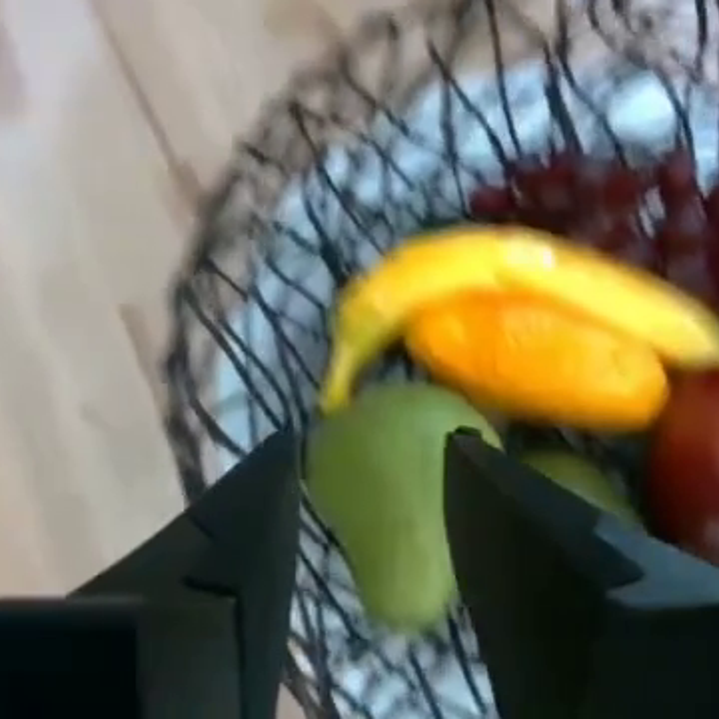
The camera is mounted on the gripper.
1. Is the list [the carrot located at [538, 360], the green pear located at [386, 498]] already sorted by image x from smallest to largest, with x growing rightward?
[1] no
[2] yes
1
2. If you edit the photo so the carrot located at [538, 360] and the green pear located at [386, 498] trade places, would the carrot located at [538, 360] then be on the left or right of the green pear located at [386, 498]?
[1] right
[2] left
2
3. Once the picture is rotated 180 degrees, which would have the larger top-origin y pixel value, the carrot located at [538, 360] or the green pear located at [386, 498]?
[1] the carrot
[2] the green pear
1
